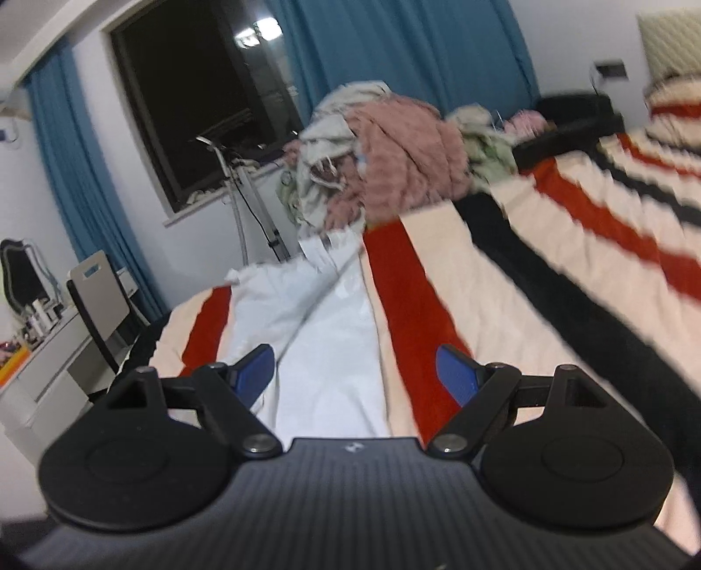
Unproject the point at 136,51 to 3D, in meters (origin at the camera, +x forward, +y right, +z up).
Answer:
(1.350, -1.403, 1.406)

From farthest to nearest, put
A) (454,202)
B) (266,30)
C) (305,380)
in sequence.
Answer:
(266,30), (454,202), (305,380)

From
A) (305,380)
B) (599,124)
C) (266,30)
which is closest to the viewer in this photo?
(305,380)

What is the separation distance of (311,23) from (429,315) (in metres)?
1.68

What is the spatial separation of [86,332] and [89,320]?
0.645 ft

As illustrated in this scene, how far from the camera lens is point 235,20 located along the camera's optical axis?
141.9cm

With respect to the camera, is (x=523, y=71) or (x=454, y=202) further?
(x=523, y=71)

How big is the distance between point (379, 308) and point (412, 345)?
0.358ft

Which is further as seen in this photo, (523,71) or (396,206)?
(523,71)

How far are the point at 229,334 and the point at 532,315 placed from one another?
1.685 ft

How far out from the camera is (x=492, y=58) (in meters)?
1.51

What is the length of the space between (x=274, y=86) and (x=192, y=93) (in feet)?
1.66

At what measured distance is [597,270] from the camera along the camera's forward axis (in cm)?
36.8

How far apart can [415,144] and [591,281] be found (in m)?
0.94

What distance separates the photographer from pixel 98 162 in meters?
1.45

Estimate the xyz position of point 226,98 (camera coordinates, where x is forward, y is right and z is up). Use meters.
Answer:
(1.625, -0.773, 1.026)

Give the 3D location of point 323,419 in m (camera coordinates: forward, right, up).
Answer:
(0.313, -0.035, -0.152)

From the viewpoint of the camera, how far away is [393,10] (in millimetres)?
1375

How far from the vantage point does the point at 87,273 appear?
108.1 centimetres

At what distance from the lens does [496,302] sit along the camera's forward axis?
0.42 meters

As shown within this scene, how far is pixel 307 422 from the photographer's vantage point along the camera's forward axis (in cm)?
31.8

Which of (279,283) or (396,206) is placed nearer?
(279,283)

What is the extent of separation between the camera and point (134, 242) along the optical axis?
1688 millimetres
